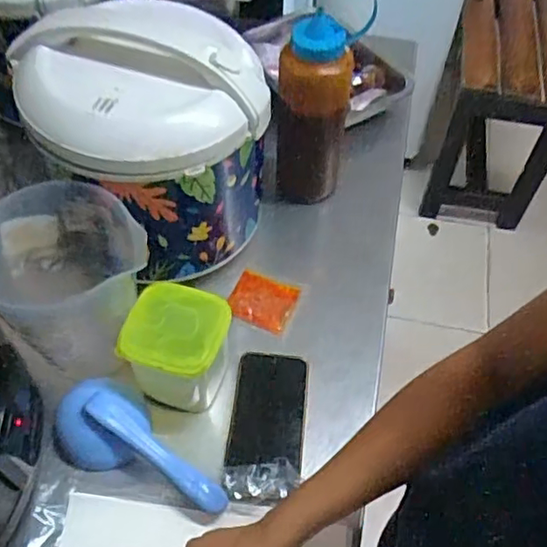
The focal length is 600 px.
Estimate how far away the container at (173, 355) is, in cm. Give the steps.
Edges: (173, 282), (173, 409)
Actual span ≈ 13.3 cm
Span in pixels = 409 - 282 = 127 px
Distance from the camera = focal length × actual span / span in pixels = 600 × 13.3 / 127 = 62.8 cm
